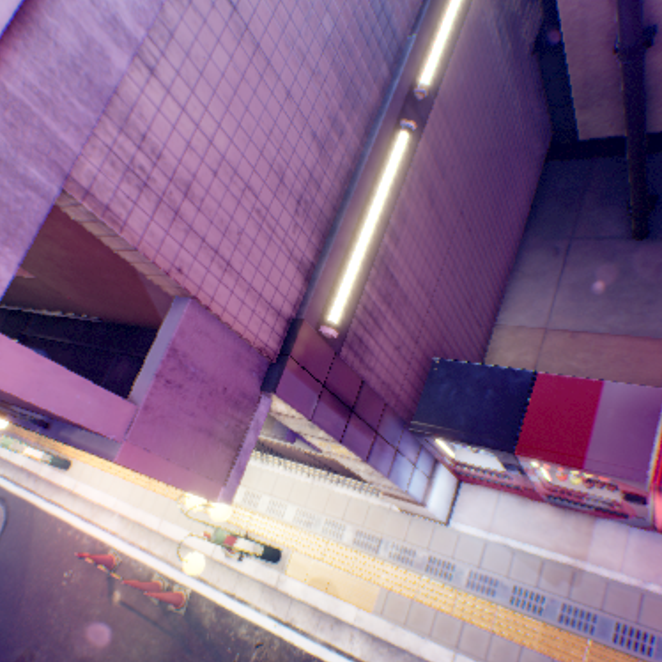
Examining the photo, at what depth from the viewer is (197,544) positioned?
9206mm

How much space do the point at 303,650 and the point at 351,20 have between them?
772 cm

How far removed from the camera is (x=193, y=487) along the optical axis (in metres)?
3.91

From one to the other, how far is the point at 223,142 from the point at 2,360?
2.00 metres

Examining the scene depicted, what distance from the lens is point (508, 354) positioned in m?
8.46

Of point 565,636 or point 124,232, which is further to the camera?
point 565,636

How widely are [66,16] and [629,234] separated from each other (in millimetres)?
7939

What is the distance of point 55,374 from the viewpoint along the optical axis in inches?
117

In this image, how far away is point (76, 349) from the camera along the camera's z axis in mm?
5960

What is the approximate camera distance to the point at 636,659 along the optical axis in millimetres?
6082

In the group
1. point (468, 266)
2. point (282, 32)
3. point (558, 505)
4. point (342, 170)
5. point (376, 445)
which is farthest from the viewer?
point (468, 266)

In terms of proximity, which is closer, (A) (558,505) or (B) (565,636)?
(B) (565,636)

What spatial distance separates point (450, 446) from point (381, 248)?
2.65 meters

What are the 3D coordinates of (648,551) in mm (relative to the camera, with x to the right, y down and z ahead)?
(3535, 2516, 6545)

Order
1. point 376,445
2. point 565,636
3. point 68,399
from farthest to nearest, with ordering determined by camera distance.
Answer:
point 565,636 → point 376,445 → point 68,399

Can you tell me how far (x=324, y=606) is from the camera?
7762mm

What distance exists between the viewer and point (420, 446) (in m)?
6.77

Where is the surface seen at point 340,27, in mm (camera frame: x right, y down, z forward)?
(43, -2406, 4804)

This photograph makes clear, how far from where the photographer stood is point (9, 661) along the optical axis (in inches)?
395

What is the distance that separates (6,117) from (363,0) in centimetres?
347

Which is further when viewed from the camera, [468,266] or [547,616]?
[468,266]

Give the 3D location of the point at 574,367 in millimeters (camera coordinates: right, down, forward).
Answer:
(3227, 537, 7964)

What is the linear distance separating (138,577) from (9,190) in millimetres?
8941
